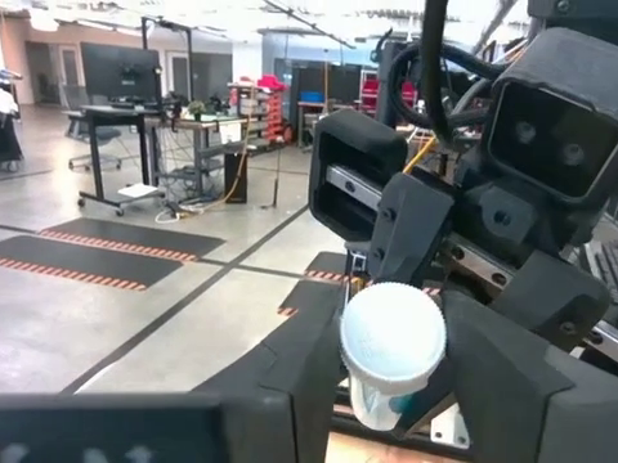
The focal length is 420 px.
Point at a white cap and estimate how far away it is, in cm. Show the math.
Location: (394, 335)
Edge pixels: (363, 383), (419, 290)
Size in the image = sqrt((419 - 363)^2 + (383 - 290)^2) = 109 px
Real size: about 2.7 cm
Distance from the camera = focal length * real size / size in the image = 420 * 2.7 / 109 = 10.4 cm
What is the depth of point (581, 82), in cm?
13.3
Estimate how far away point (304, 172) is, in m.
5.666
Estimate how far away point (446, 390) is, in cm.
12.4
